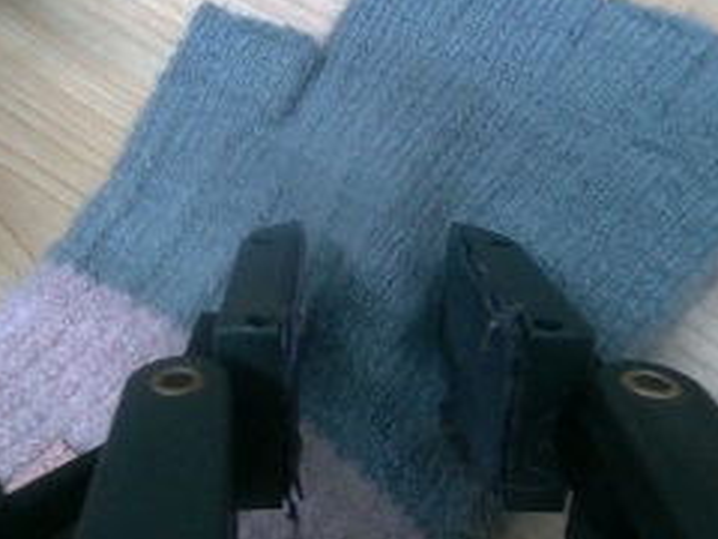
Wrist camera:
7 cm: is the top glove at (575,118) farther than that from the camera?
Yes
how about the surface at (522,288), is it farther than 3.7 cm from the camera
Yes
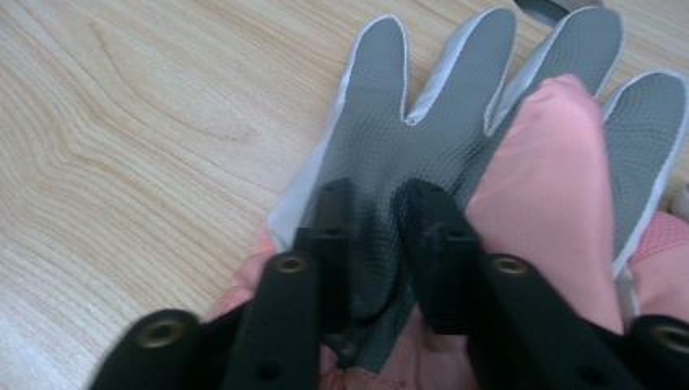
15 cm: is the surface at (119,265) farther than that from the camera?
No
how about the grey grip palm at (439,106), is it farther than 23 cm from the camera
No
